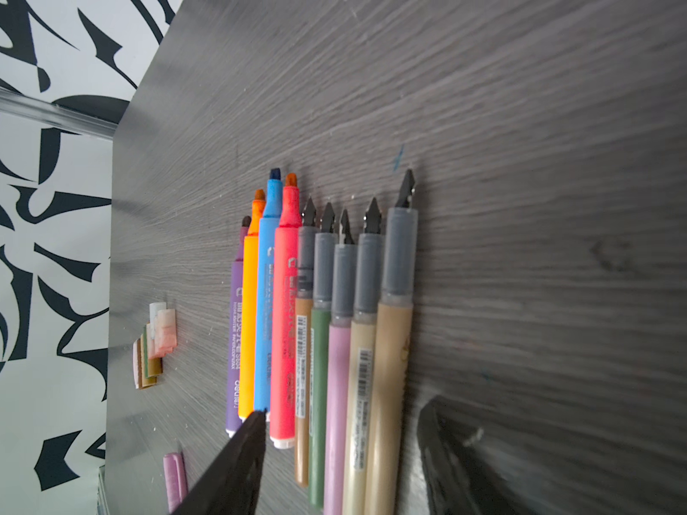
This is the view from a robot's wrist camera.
Input: For pixel (589,245) and pixel (162,187), whose distance to the camera is larger?
Output: Pixel (162,187) is deeper.
Input: Let me know whether pixel (430,301) is farther from the camera than 200 mm.
Output: No.
Input: Tell me the distance from the viewpoint to pixel (390,407). A rough figure will do.
Output: It's roughly 97 mm from the lens.
Input: How distant is pixel (430,301) from pixel (162,187)? A rough figure will do.
Output: About 361 mm apart.
Input: Does pixel (183,326) sit beyond the 470 mm mark from the camera?
Output: No.
Input: distance camera pixel (242,237)
A rough figure will do.
Output: 172 mm, roughly.
